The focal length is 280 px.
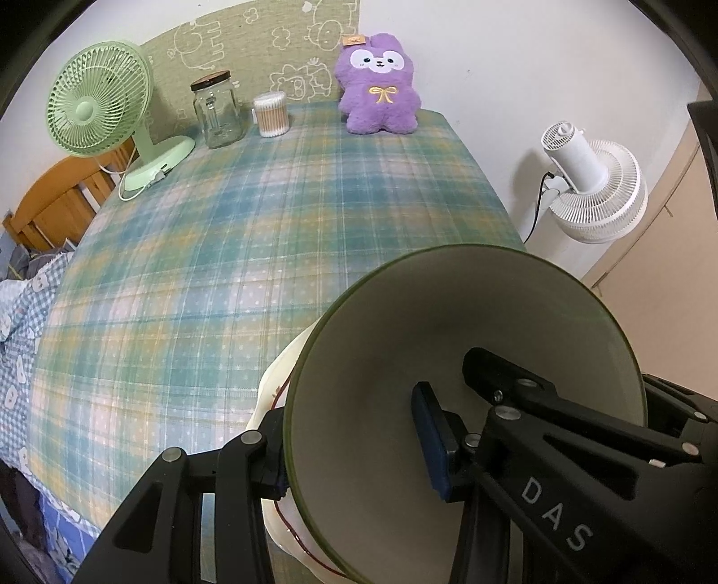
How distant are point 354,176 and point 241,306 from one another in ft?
0.701

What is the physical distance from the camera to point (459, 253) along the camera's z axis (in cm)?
9.9

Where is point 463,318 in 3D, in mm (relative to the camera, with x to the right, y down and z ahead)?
(45, 2, 116)

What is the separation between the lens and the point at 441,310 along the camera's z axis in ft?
0.372

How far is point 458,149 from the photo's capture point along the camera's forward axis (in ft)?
1.218

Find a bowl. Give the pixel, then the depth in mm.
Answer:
(419,329), 115 mm

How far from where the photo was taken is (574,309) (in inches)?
3.42

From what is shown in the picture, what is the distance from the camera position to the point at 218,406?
0.188 m

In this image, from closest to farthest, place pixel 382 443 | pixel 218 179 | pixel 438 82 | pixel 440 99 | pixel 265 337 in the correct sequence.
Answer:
1. pixel 382 443
2. pixel 265 337
3. pixel 218 179
4. pixel 438 82
5. pixel 440 99

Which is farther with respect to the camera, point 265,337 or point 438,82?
point 438,82

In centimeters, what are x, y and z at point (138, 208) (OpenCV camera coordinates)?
(-36.3, -17.1, 31.3)

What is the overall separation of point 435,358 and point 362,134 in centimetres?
41.0

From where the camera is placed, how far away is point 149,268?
253 millimetres

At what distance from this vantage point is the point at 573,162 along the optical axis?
14.43 inches

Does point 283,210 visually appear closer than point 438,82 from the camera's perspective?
Yes

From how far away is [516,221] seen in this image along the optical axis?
770 millimetres

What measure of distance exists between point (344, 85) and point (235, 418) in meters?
0.494

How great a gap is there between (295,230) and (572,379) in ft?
0.880
